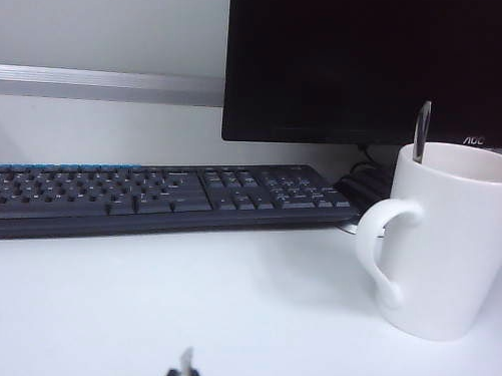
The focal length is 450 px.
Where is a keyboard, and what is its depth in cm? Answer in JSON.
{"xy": [122, 197], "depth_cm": 43.7}
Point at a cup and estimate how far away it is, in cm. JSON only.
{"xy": [447, 241], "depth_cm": 29.1}
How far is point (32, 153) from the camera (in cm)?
60.1
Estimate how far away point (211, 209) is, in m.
0.434
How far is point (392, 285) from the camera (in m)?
0.323
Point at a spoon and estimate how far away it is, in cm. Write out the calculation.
Pixel: (422, 134)
Opposite edges: (416, 162), (426, 101)
Span in pixels = sqrt((426 - 416)^2 + (162 - 101)^2) = 62 px
True span: about 3.9 cm
Distance from the camera = focal length * true span / span in pixels = 450 * 3.9 / 62 = 28.3 cm
